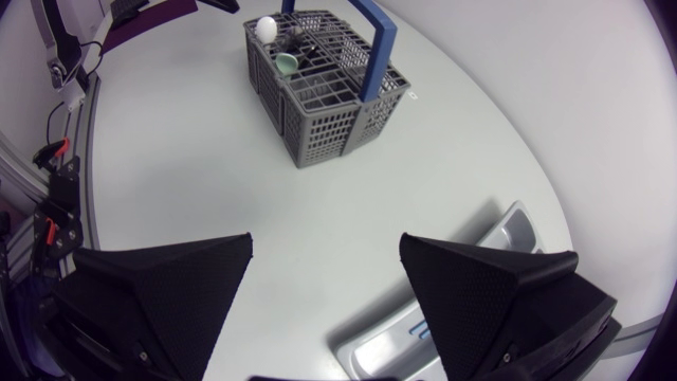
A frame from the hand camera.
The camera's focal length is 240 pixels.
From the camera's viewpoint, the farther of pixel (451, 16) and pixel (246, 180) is pixel (451, 16).
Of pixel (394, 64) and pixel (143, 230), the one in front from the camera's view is pixel (143, 230).
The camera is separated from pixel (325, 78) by 260 mm.
